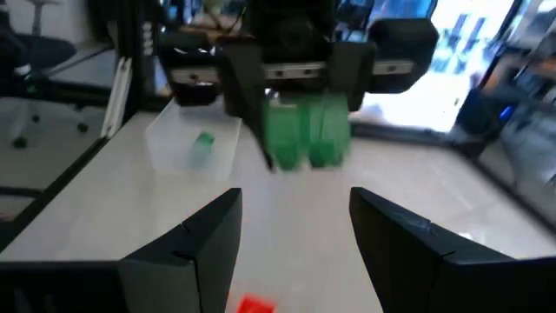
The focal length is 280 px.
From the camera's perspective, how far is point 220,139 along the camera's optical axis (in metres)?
0.53

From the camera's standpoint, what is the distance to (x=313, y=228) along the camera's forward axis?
374 mm

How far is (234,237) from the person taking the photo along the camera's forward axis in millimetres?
91

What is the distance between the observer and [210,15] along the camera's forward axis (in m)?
1.87

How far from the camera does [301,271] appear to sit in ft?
1.02

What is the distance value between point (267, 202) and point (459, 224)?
0.30 metres

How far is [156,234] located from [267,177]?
0.19 m

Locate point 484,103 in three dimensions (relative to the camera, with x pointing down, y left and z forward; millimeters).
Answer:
(-522, -2184, 2945)

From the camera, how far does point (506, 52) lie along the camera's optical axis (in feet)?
10.84

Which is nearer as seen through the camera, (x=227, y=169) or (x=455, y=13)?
(x=227, y=169)

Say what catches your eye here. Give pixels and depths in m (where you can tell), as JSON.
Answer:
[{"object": "clear tray", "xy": [187, 140]}, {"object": "block", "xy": [306, 130], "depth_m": 0.138}]

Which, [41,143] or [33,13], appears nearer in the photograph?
[41,143]

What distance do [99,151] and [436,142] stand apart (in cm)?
68.8

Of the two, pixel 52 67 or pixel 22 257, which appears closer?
pixel 22 257

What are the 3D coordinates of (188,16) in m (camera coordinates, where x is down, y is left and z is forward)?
(-0.864, 0.554, 1.772)

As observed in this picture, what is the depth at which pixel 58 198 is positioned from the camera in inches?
13.61

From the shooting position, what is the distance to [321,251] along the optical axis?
0.34m

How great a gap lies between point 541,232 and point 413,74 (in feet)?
1.47
